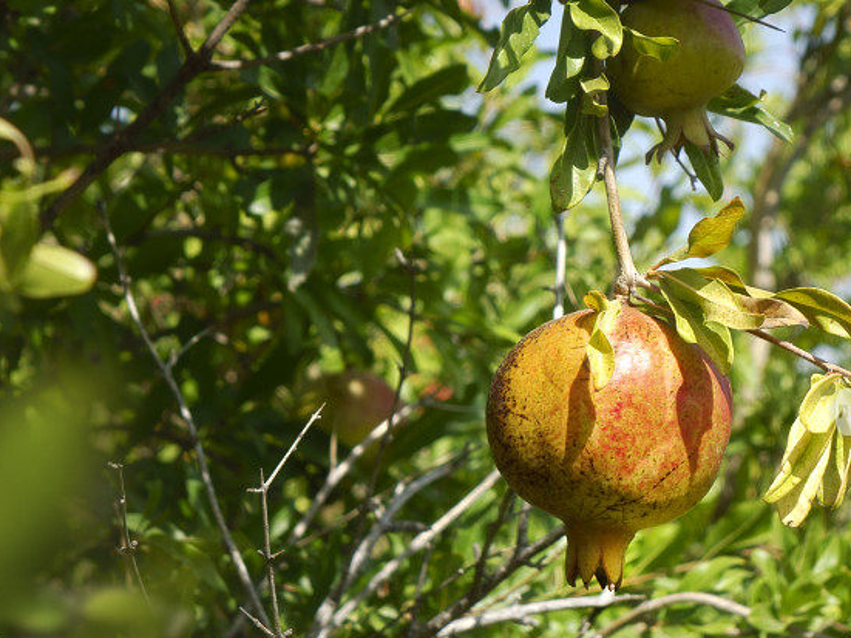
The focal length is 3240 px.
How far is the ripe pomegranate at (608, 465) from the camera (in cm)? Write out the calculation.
Edge pixels: (731, 390), (564, 568)
Real span ≈ 8.6 cm
Span in pixels = √((731 - 564)² + (568 - 390)²) = 244 px
Distance from the camera = focal length × real span / span in pixels = 3240 × 8.6 / 244 = 114.2 cm
